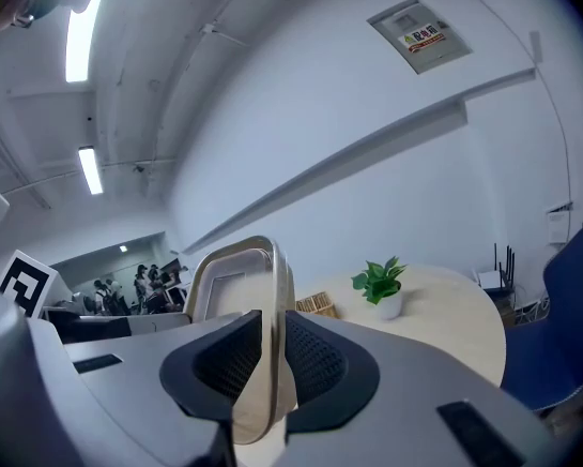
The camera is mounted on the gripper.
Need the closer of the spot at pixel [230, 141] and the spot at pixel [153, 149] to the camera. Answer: The spot at pixel [230, 141] is closer to the camera.
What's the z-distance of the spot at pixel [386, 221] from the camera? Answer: About 3.5 ft.
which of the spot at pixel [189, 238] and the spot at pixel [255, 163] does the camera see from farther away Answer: That's the spot at pixel [189, 238].
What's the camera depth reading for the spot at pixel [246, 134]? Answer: Estimated at 4.5 ft.
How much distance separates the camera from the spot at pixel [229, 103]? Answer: Roughly 4.5 ft.
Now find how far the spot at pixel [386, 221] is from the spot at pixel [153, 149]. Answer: Looks like 10.5 ft.
